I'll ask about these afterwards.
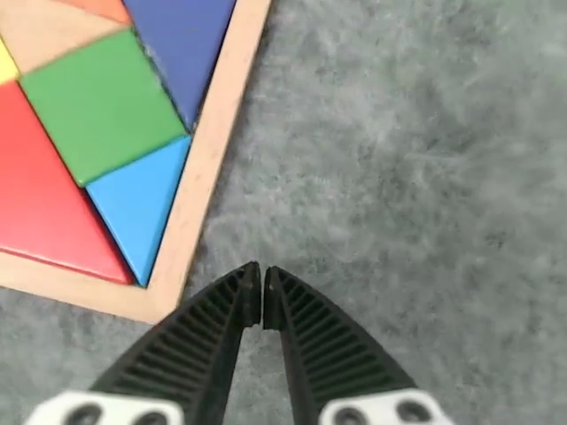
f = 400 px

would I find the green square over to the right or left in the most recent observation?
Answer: Left.
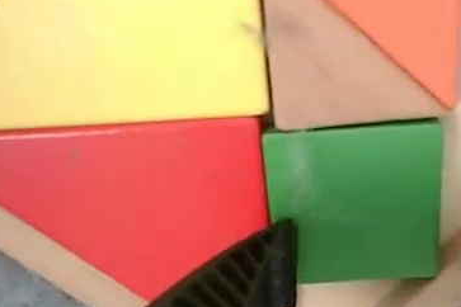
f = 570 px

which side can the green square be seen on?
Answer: Right.
